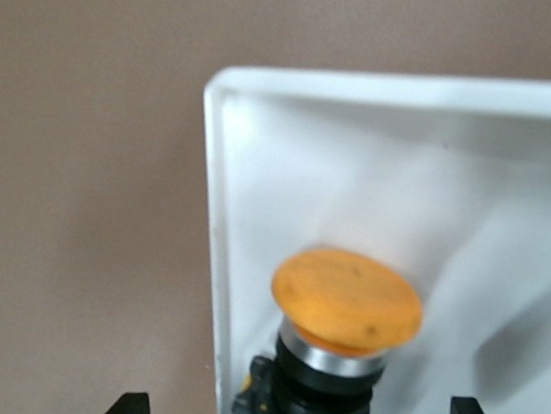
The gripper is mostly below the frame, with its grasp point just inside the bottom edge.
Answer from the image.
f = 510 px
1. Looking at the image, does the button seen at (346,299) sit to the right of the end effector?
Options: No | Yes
Yes
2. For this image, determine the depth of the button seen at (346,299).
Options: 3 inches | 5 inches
5 inches
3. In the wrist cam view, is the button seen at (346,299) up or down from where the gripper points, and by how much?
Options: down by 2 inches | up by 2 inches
up by 2 inches
